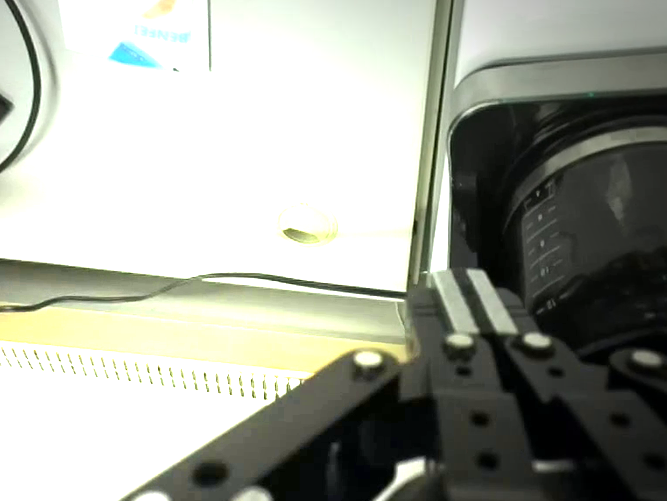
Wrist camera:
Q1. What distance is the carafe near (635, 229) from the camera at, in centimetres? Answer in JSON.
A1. {"value_cm": 30.2}

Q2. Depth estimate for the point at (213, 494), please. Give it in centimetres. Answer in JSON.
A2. {"value_cm": 8.9}

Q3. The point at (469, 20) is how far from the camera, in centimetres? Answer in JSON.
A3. {"value_cm": 40.3}

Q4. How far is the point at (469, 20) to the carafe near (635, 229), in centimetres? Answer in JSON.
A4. {"value_cm": 17.8}

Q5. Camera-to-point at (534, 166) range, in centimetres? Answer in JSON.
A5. {"value_cm": 37.3}

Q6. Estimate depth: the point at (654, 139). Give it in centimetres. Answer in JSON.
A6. {"value_cm": 33.3}

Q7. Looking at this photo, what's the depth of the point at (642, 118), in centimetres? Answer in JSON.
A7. {"value_cm": 34.7}

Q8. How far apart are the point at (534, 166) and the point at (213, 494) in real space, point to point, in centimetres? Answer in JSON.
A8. {"value_cm": 32.5}

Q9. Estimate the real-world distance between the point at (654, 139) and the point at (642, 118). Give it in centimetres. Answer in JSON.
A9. {"value_cm": 2.0}

